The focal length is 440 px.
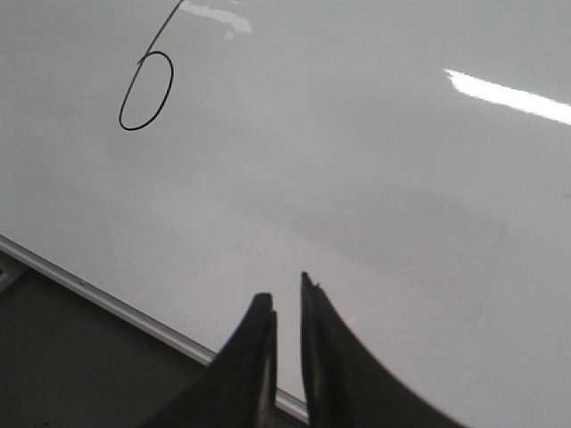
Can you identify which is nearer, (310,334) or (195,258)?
(310,334)

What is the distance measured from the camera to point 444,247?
12.43 inches

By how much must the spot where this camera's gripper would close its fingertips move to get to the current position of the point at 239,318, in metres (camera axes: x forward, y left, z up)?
(0.282, 0.042, -0.072)

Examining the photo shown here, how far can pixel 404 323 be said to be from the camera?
1.101 ft

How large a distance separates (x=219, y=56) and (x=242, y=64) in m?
0.02

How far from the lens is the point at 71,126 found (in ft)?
1.43

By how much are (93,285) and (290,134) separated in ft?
0.91

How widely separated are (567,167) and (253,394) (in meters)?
0.29

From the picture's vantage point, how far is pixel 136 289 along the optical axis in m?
0.44

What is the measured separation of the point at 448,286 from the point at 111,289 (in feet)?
1.08

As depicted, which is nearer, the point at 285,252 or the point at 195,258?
the point at 285,252

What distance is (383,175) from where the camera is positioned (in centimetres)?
32.6

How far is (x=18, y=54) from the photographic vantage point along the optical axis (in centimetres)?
44.8

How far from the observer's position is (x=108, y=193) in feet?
1.42

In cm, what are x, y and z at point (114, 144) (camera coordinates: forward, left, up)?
(41.9, 15.9, 5.7)

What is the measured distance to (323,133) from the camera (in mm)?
339

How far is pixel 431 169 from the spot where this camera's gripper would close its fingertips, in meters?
0.23

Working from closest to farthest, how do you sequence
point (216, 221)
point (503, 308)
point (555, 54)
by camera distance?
1. point (555, 54)
2. point (503, 308)
3. point (216, 221)

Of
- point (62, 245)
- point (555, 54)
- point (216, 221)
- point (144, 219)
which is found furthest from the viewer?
point (62, 245)

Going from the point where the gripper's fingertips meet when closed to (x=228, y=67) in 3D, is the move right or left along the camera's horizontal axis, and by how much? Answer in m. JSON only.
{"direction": "left", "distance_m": 0.047}

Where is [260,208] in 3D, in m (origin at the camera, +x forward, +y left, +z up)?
(0.369, 0.019, -0.004)

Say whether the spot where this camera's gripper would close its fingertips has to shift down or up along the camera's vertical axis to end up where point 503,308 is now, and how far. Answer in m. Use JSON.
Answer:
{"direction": "down", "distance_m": 0.041}

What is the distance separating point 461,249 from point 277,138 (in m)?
0.16

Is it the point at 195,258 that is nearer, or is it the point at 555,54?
the point at 555,54

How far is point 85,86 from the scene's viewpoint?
1.385 feet

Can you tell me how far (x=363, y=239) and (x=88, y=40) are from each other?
31.0 centimetres

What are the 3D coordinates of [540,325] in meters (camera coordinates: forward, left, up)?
(0.300, -0.174, -0.082)
